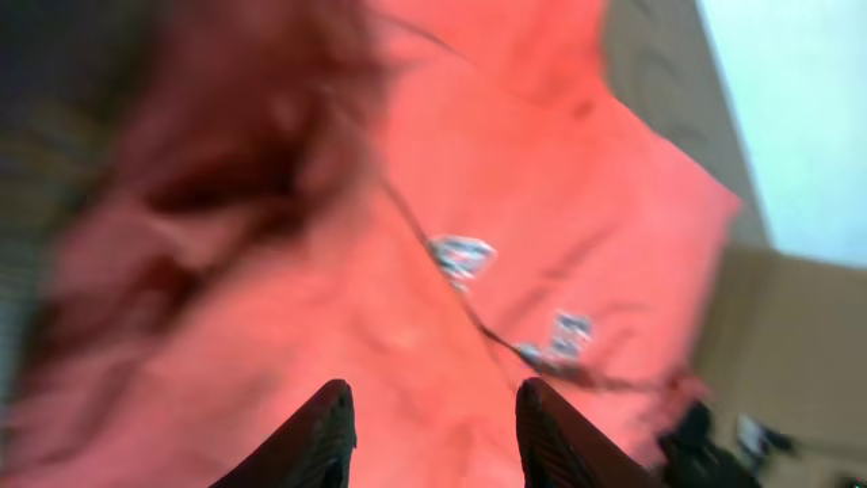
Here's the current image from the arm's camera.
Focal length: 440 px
Should the jaws be shifted right to match up with the blurred red cloth @ (405, 298)?
Answer:
no
Compute the distance along the gripper's forward axis from the finger tips to the blurred red cloth @ (405, 298). Round it.
Answer:
around 12cm
